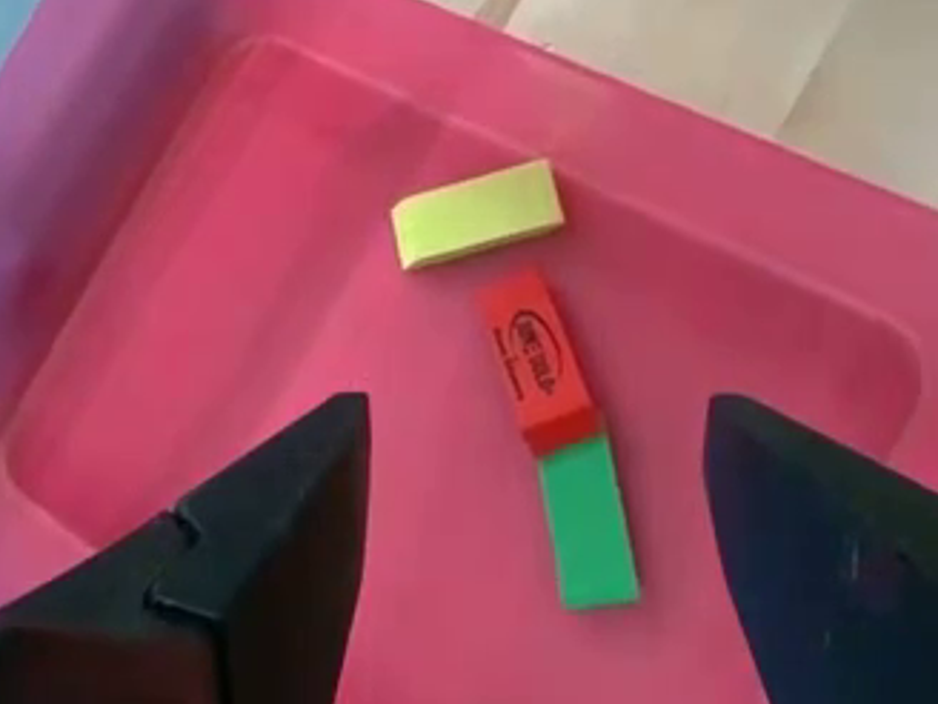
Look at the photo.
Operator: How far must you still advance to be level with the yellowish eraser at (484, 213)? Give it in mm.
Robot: about 161mm
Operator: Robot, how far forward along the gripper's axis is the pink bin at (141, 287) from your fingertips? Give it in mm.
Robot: about 183mm
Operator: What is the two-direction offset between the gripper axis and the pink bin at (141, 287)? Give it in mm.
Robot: left by 117mm and down by 49mm
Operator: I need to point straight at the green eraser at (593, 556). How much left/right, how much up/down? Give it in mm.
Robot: right by 21mm and down by 92mm
